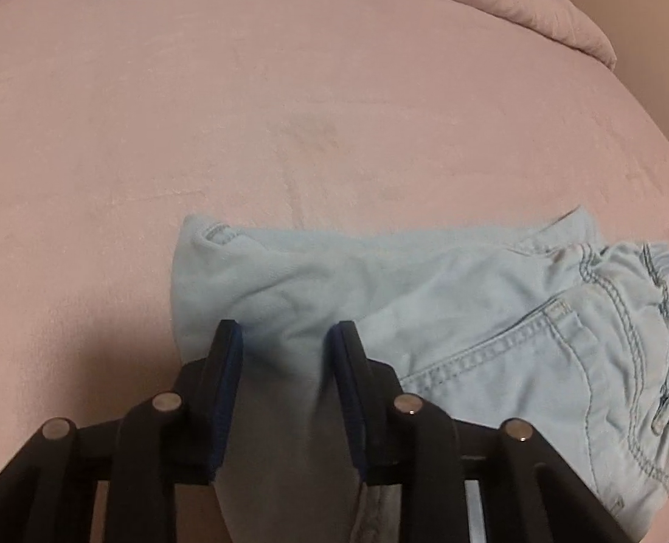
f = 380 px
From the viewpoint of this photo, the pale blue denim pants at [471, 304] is 159 millimetres away.
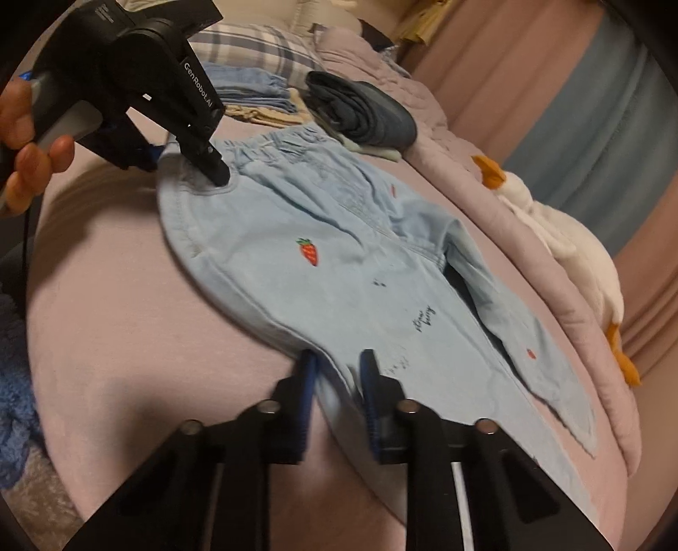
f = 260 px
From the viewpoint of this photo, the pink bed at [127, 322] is 101 millimetres away.
